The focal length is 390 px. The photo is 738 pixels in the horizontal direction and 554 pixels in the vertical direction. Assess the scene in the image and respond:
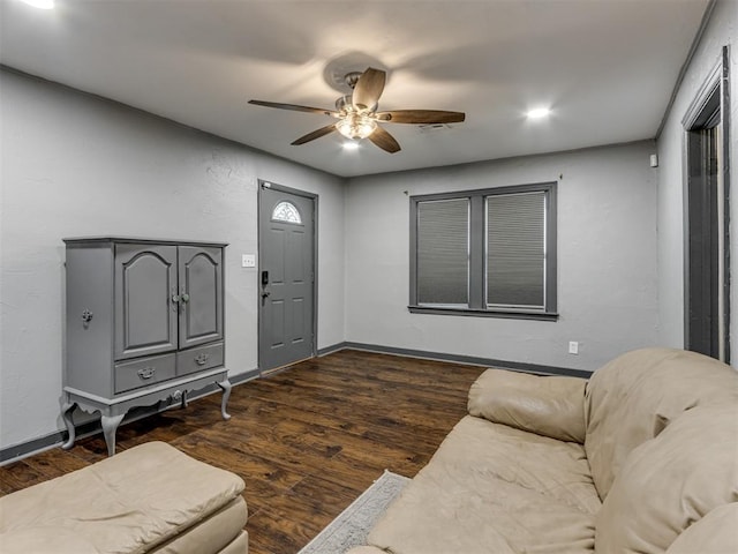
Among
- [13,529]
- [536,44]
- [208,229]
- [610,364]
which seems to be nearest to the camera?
[13,529]

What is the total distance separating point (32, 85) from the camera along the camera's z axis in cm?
257

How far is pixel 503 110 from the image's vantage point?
319cm

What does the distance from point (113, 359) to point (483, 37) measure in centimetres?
296

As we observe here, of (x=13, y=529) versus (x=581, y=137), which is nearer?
(x=13, y=529)

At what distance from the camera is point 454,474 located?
4.84 feet

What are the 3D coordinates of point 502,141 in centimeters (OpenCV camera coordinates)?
(137, -139, 398)

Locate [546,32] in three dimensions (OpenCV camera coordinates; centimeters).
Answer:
(98, -135, 215)

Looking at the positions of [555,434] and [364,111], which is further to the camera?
[364,111]

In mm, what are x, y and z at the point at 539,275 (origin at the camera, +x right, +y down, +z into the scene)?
(1980, -20, 4512)

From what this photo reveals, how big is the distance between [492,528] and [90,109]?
11.8 feet

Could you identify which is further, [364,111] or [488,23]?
[364,111]

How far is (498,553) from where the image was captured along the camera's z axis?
105 cm

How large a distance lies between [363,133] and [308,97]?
602mm

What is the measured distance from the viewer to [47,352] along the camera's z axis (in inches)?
105

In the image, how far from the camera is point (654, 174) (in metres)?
3.92

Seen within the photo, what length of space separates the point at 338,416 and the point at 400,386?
99 cm

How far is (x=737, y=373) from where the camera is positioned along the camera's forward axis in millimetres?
1240

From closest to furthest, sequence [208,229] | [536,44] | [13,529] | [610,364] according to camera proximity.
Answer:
1. [13,529]
2. [610,364]
3. [536,44]
4. [208,229]

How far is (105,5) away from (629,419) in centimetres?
290

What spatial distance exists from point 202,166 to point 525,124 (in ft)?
9.95

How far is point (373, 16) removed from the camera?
199 centimetres

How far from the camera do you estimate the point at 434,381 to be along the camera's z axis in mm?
4184
